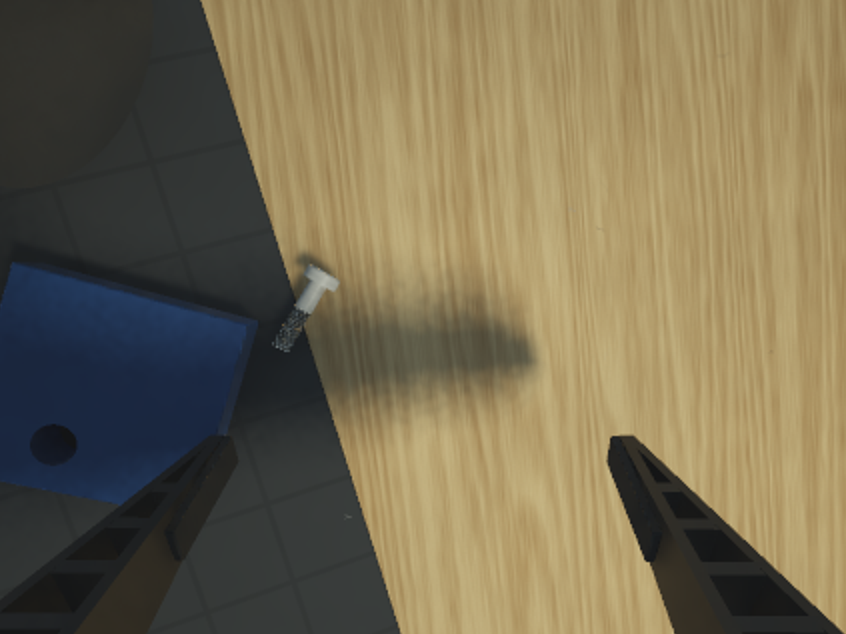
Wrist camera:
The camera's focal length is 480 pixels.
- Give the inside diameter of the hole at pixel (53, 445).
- Around 1.2 cm.
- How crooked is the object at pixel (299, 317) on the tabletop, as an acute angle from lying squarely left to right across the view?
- Around 59°.
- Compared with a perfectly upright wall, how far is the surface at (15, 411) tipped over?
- Around 90°.
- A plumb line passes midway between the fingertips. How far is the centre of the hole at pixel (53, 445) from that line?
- Around 10.6 cm.
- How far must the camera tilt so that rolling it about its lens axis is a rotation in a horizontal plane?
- Around 7°.
